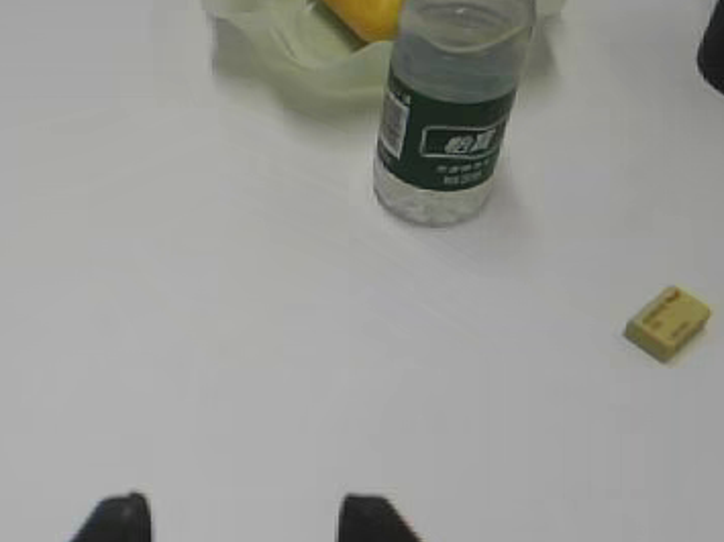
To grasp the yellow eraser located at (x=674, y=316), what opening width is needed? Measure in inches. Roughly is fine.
1 in wide.

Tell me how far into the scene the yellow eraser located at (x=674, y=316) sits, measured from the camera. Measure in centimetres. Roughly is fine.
The yellow eraser located at (x=674, y=316) sits about 44 cm away.

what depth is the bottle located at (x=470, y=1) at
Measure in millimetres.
About 412 mm.

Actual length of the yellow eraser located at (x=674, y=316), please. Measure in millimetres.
I make the yellow eraser located at (x=674, y=316) about 32 mm.

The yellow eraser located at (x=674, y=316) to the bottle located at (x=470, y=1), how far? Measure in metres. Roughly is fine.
roughly 0.16 m

